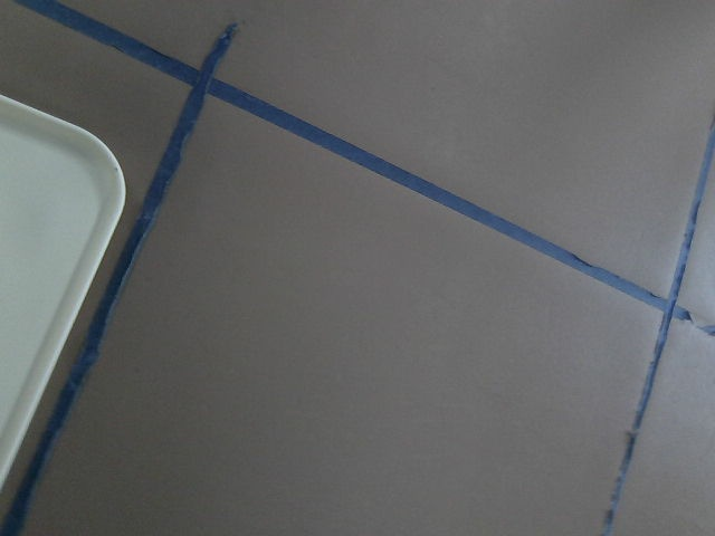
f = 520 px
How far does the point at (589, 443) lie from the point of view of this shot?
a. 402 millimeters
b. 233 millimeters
a
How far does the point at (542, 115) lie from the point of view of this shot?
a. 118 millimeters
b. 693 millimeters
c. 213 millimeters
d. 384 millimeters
d
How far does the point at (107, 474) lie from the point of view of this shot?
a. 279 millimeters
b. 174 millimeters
a
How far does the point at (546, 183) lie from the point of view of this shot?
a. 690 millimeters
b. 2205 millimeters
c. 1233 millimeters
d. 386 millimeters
d
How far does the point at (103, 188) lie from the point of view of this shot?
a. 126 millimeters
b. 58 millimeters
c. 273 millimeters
c
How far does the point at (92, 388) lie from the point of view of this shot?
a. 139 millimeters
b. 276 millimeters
b
